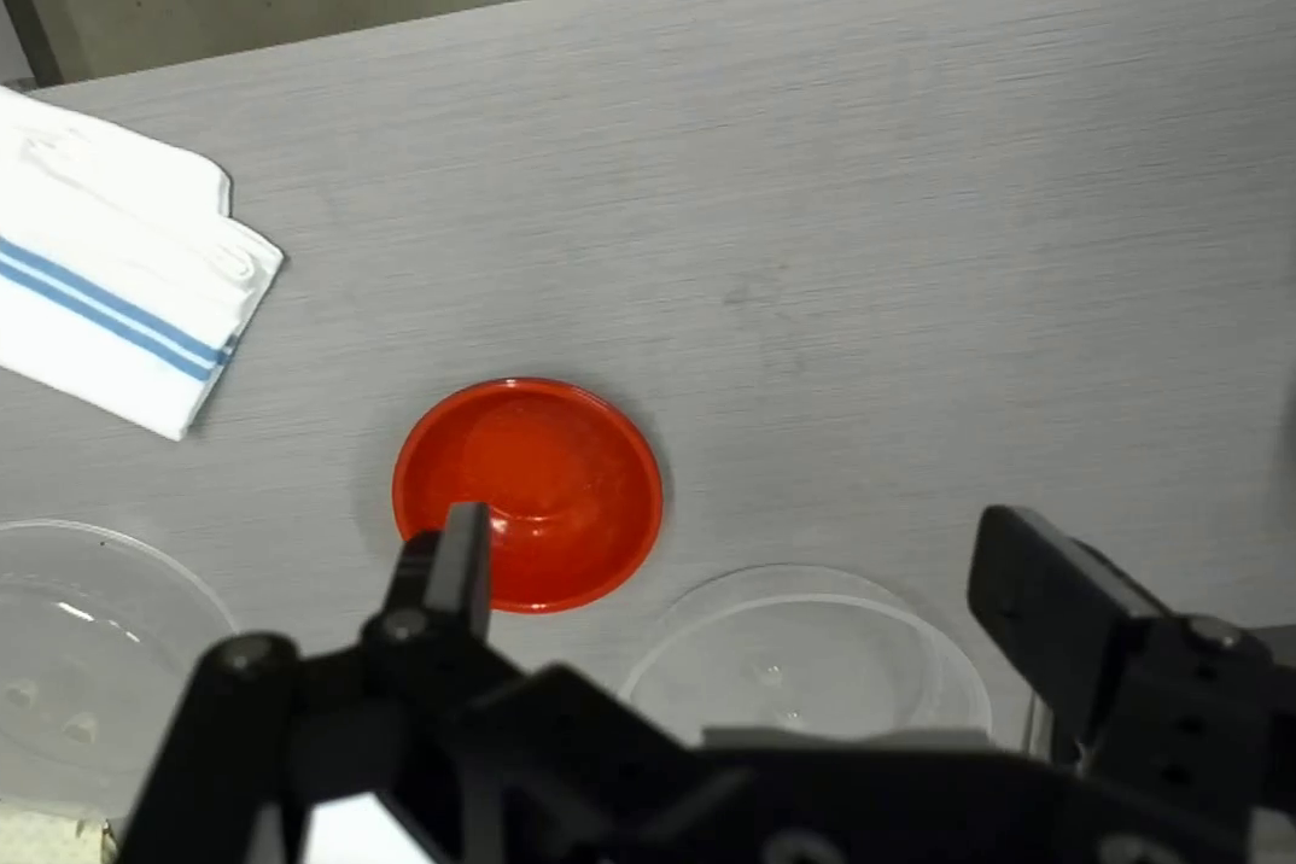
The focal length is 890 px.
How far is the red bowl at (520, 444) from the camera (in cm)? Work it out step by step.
True span ≈ 16.5 cm
Edge pixels: (428, 410), (635, 570)
Apparent span = √((635 − 428)² + (570 − 410)²) = 262 px
Depth = focal length × true span / apparent span = 890 × 16.5 / 262 = 56.0 cm
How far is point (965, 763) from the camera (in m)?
0.095
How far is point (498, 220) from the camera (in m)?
0.514
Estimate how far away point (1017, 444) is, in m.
0.564
